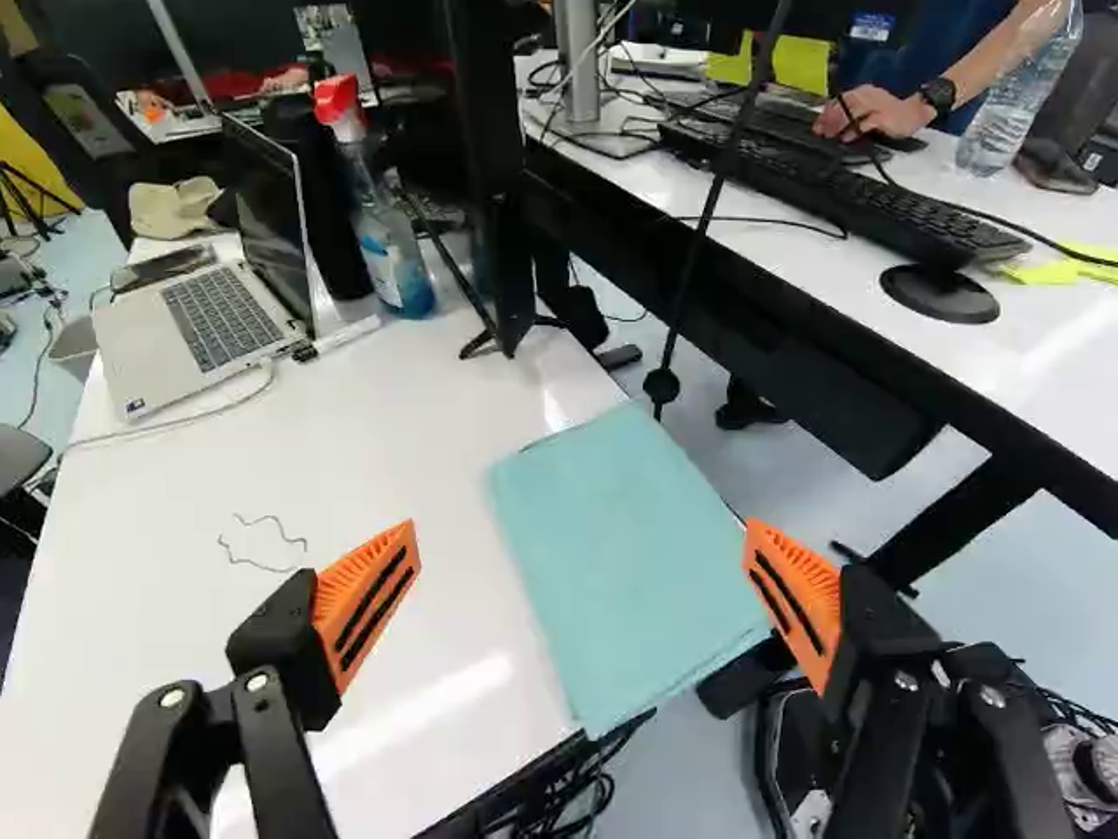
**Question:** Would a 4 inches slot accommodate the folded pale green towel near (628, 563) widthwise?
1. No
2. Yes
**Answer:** 1.

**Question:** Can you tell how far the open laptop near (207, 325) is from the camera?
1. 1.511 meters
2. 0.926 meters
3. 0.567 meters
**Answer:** 3.

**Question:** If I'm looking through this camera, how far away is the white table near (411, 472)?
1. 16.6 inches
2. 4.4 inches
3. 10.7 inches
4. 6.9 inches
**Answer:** 1.

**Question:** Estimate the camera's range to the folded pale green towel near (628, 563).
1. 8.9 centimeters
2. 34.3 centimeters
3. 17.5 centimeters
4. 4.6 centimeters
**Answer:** 2.

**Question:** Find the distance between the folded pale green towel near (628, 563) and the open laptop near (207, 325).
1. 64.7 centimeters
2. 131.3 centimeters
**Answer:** 1.

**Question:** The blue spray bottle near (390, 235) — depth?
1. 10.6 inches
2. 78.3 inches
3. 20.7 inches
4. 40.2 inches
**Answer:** 3.

